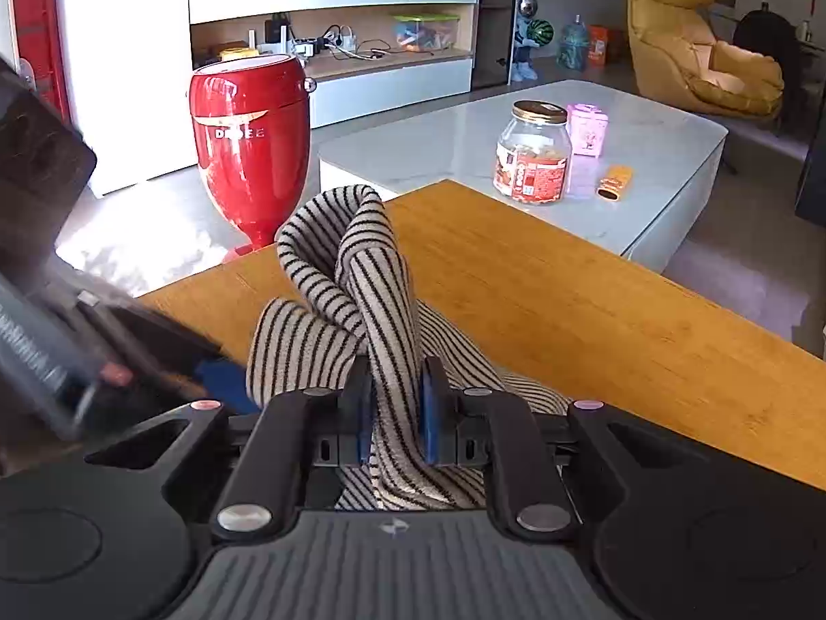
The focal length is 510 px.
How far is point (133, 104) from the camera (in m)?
1.64
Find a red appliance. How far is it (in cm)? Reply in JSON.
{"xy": [251, 141], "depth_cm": 95.9}
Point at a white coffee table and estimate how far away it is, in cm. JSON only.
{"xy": [648, 127], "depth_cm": 119.0}
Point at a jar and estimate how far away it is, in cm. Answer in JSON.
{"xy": [532, 161], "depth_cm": 73.5}
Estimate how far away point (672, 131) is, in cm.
119.9
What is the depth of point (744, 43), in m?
2.68
